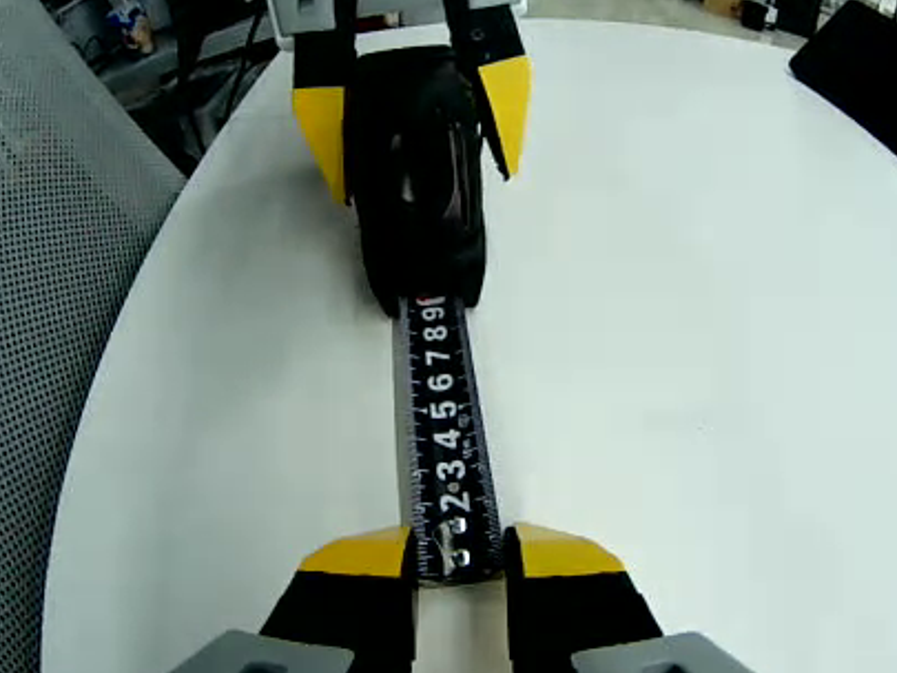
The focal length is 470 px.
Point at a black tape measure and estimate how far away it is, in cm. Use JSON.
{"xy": [452, 483], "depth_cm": 12.8}
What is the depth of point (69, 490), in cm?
13.3
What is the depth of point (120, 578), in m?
0.112
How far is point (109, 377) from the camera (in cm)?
16.9
